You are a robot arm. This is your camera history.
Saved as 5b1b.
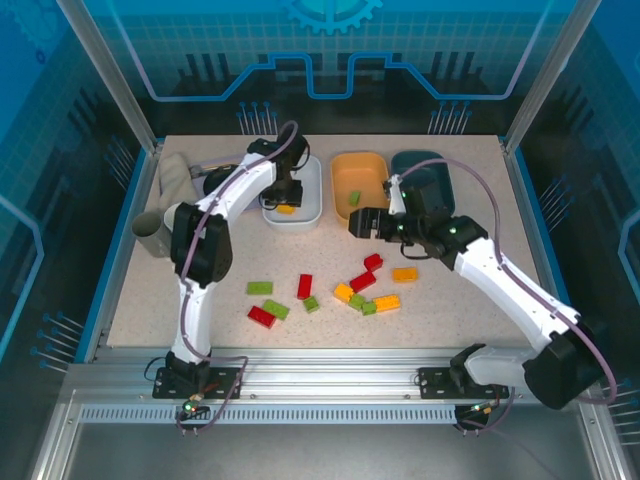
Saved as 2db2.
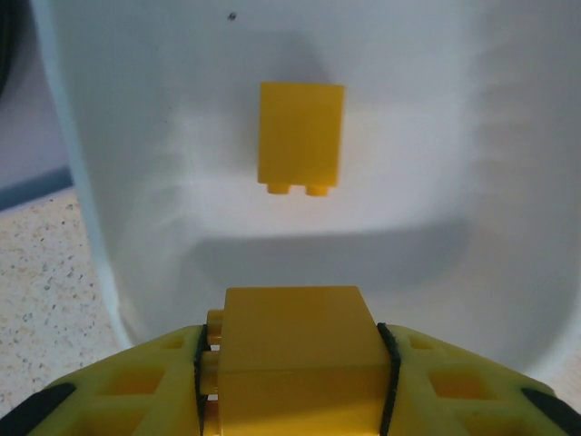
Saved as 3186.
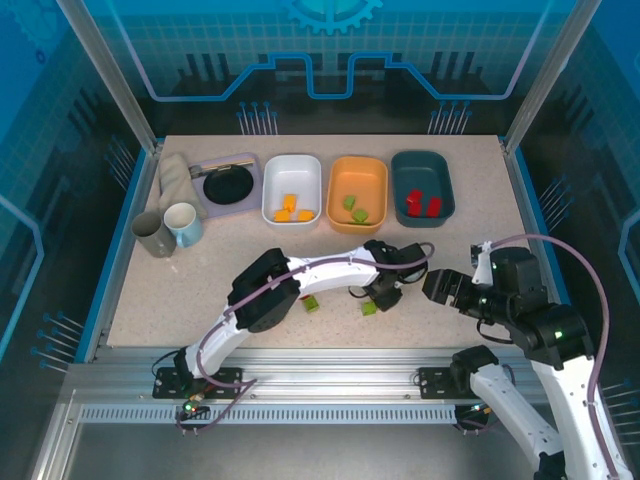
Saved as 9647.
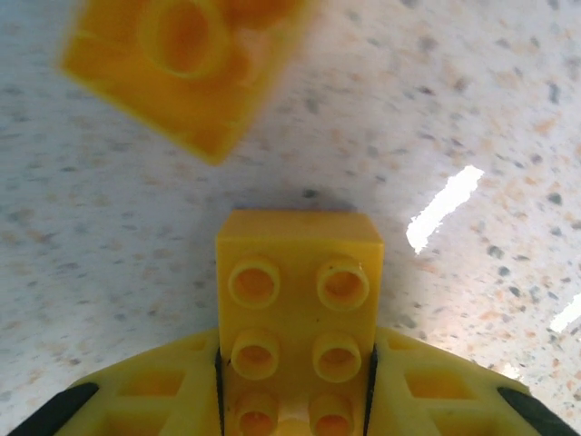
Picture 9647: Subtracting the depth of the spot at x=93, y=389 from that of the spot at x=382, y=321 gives 3.4 centimeters.
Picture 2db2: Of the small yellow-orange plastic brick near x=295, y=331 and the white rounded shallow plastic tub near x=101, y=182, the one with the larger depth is the white rounded shallow plastic tub.
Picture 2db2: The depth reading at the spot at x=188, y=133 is 16.4 centimeters.
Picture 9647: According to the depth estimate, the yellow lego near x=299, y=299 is 7.1 centimeters from the camera.
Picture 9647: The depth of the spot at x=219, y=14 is 5.7 centimeters.
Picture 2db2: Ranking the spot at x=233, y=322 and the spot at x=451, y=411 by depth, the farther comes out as the spot at x=233, y=322.
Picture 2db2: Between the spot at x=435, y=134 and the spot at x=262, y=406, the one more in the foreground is the spot at x=262, y=406.
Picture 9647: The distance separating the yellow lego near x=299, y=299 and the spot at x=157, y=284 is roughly 4.4 centimeters.
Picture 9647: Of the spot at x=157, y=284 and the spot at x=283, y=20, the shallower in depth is the spot at x=283, y=20.
